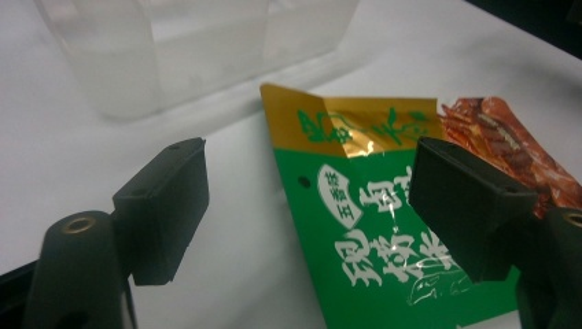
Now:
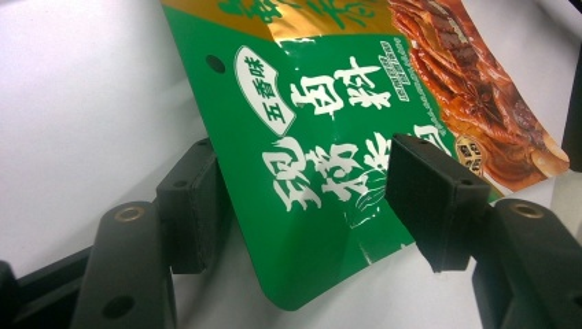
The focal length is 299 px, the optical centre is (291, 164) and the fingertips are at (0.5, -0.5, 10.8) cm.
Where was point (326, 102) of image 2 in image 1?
[387, 202]
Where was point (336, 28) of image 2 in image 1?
[395, 145]
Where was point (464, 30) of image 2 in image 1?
[517, 137]
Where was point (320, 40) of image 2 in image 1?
[382, 154]
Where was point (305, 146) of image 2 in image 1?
[370, 236]
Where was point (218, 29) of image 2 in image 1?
[308, 153]
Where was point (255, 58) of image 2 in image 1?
[333, 172]
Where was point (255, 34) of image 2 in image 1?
[333, 154]
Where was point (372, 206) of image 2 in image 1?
[428, 287]
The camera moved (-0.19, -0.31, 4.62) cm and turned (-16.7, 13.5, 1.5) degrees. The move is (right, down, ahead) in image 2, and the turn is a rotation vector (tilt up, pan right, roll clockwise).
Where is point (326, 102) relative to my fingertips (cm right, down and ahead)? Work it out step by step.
In image 1: (387, 202)
Lens distortion: small, but the shift is too small to rely on once the turn is undone
Depth by eye ≈ 13.3 cm
Right of the camera = (x − centre x) × depth / focal length = (326 − 291) × 13.3 / 299 = 1.6 cm
Down from the camera = (y − centre y) × depth / focal length = (102 − 164) × 13.3 / 299 = -2.8 cm
From the fingertips = (right, down, depth) − fingertips = (1.6, -2.8, 13.3) − (0.5, -0.5, 10.8) = (1.1, -2.3, 2.5) cm
Would the fingertips close on that exact spot? no
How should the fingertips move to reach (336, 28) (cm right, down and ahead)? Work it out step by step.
In image 1: (395, 145)
Lens distortion: small, but the shift is too small to rely on once the turn is undone
Depth by eye ≈ 15.4 cm
Right of the camera = (x − centre x) × depth / focal length = (336 − 291) × 15.4 / 299 = 2.3 cm
Down from the camera = (y − centre y) × depth / focal length = (28 − 164) × 15.4 / 299 = -7.0 cm
From the fingertips = (right, down, depth) − fingertips = (2.3, -7.0, 15.4) − (0.5, -0.5, 10.8) = (1.8, -6.5, 4.6) cm
Would the fingertips close on that exact spot? no
